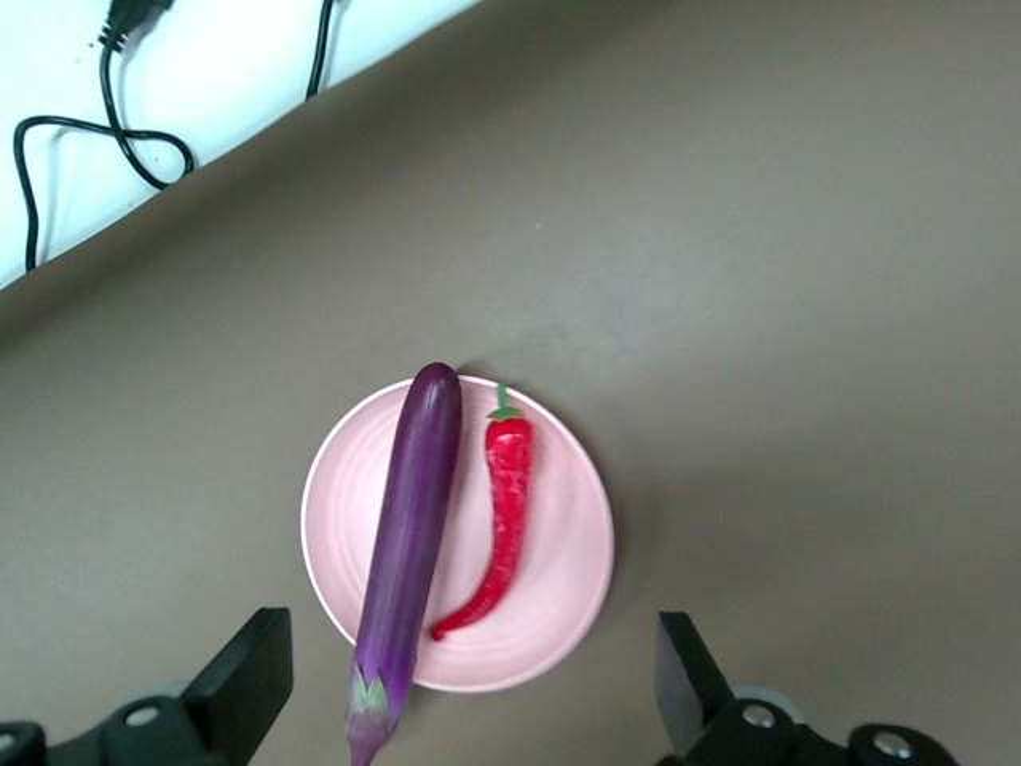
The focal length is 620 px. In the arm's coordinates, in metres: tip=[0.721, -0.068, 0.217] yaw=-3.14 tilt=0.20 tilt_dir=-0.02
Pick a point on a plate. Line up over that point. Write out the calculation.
Plate: at (559, 477)
Spot straight below the gripper: (569, 464)
Offset right in the picture ≈ -0.007 m
Offset up in the picture ≈ -0.010 m
Picture right, in the arm's axes = (cos(yaw), sin(yaw)) = (cos(-3.14), sin(-3.14)) = (-1.000, -0.002)
Picture up, in the arm's axes = (-sin(yaw), cos(yaw)) = (0.002, -1.000)
Move = offset right × picture right + offset up × picture up = -0.007 × (-1.000, -0.002) + (-0.010) × (0.002, -1.000) = (0.007, 0.010) m
New position = tip + move = (0.721, -0.068) + (0.007, 0.010) = (0.728, -0.058) m
Length of the move = √(0.007² + 0.010²) = 0.012 m
Lined up already (within 0.02 m)? 0.012 < 0.02, so yes
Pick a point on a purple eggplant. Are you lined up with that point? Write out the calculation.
Purple eggplant: at (409, 533)
Spot straight below the gripper: (569, 464)
Offset right in the picture ≈ -0.085 m
Offset up in the picture ≈ -0.033 m
Picture right, in the arm's axes = (cos(yaw), sin(yaw)) = (cos(-3.14), sin(-3.14)) = (-1.000, -0.002)
Picture up, in the arm's axes = (-sin(yaw), cos(yaw)) = (0.002, -1.000)
Move = offset right × picture right + offset up × picture up = -0.085 × (-1.000, -0.002) + (-0.033) × (0.002, -1.000) = (0.085, 0.033) m
New position = tip + move = (0.721, -0.068) + (0.085, 0.033) = (0.806, -0.035) m
Length of the move = √(0.085² + 0.033²) = 0.091 m
Lined up (within 0.02 m)? 0.091 ≥ 0.02, so no
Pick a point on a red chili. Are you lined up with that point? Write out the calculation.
Red chili: at (503, 527)
Spot straight below the gripper: (569, 464)
Offset right in the picture ≈ -0.037 m
Offset up in the picture ≈ -0.035 m
Picture right, in the arm's axes = (cos(yaw), sin(yaw)) = (cos(-3.14), sin(-3.14)) = (-1.000, -0.002)
Picture up, in the arm's axes = (-sin(yaw), cos(yaw)) = (0.002, -1.000)
Move = offset right × picture right + offset up × picture up = -0.037 × (-1.000, -0.002) + (-0.035) × (0.002, -1.000) = (0.037, 0.035) m
New position = tip + move = (0.721, -0.068) + (0.037, 0.035) = (0.758, -0.033) m
Length of the move = √(0.037² + 0.035²) = 0.051 m
Lined up (within 0.02 m)? 0.051 ≥ 0.02, so no
